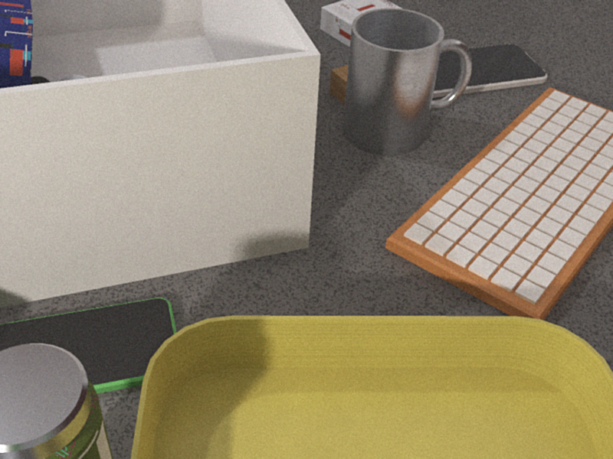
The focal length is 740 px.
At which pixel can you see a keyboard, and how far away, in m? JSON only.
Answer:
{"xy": [521, 209], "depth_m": 0.602}

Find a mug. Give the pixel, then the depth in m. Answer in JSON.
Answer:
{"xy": [396, 79], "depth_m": 0.624}

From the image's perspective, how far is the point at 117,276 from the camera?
53.9cm

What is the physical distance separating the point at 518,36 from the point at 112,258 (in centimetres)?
57.0

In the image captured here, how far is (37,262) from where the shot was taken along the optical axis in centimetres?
50.7

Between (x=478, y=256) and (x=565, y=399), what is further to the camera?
(x=478, y=256)

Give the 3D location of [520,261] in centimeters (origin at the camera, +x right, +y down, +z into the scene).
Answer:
(16.2, 2.4, 55.7)

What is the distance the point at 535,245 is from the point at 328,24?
0.39m

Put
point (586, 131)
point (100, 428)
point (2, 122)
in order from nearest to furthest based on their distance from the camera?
point (100, 428) → point (2, 122) → point (586, 131)

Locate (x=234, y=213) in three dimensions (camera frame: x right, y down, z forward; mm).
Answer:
(-52, -11, 534)

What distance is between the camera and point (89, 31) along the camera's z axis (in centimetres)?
82.1

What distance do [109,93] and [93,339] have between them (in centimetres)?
16.7

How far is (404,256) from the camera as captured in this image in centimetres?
57.4

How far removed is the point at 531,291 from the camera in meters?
0.53

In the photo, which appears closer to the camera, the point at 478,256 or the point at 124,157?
the point at 124,157

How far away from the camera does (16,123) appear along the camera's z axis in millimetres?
434

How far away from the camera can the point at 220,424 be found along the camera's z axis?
0.46 metres

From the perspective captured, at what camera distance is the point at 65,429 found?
0.31m

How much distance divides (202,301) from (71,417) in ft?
0.74
